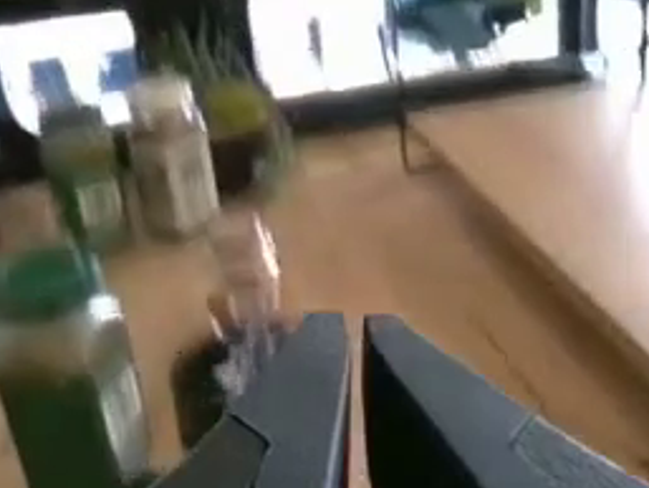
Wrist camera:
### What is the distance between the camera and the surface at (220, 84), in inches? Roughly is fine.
25 inches

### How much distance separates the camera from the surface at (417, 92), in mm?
789 millimetres

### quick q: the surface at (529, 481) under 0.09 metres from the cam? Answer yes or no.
yes

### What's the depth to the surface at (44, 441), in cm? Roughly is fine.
32 centimetres

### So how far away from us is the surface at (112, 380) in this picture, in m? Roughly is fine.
0.32 metres

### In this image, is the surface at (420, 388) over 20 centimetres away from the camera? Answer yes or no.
no

